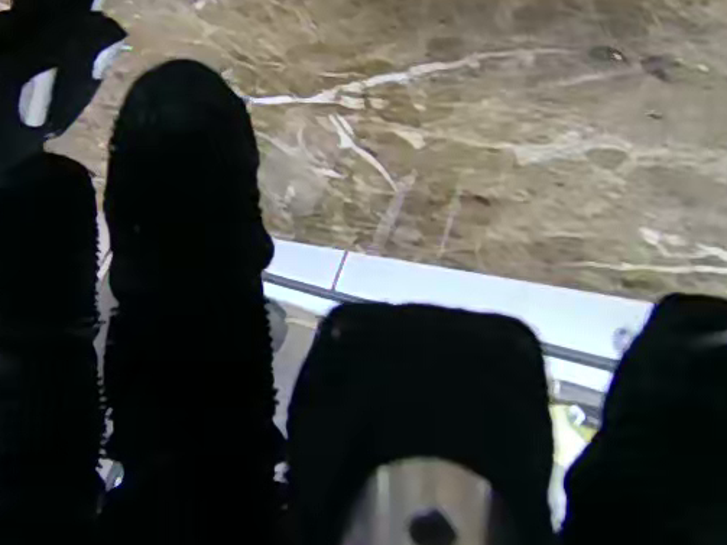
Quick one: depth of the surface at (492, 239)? It's roughly 0.478 m from the lens.
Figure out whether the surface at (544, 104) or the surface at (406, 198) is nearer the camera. The surface at (544, 104) is closer to the camera.
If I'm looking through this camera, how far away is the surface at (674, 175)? Maybe 0.365 m.
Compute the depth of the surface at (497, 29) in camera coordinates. Approximately 0.306 m.
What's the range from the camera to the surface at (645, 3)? It's about 0.276 m away.
